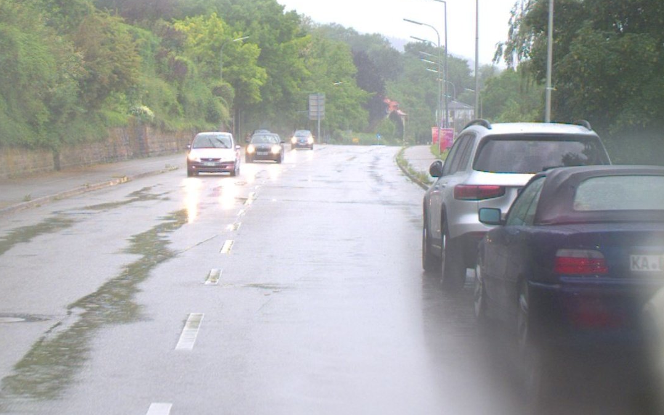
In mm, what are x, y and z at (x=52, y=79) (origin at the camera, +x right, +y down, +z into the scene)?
(-8247, -3751, 61848)

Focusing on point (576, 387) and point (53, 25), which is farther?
point (53, 25)

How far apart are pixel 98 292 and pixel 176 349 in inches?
213

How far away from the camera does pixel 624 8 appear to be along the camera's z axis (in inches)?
2758

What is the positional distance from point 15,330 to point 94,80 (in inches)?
2160

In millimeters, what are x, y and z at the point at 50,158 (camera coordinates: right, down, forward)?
(-8779, -1519, 65424)

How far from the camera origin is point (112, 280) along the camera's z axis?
855 inches

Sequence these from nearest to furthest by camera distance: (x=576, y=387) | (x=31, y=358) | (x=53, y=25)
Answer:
(x=576, y=387) < (x=31, y=358) < (x=53, y=25)

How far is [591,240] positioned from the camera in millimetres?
13377

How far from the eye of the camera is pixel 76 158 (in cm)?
7198

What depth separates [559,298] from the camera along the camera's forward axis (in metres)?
13.6

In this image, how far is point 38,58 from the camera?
60.5 m

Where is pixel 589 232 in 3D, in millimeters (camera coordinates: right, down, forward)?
(1647, 159, 13634)

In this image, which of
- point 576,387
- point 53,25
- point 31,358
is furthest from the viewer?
point 53,25

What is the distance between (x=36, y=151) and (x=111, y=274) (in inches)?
1598

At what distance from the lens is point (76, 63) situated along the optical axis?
2696 inches

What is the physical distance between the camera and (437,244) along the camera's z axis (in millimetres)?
20169

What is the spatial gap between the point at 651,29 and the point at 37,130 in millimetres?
21575

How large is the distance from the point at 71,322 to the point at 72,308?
1.22 metres

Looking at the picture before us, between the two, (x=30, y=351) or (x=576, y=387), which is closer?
(x=576, y=387)

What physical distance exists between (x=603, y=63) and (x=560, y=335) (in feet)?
178

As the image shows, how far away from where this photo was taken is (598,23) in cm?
7100
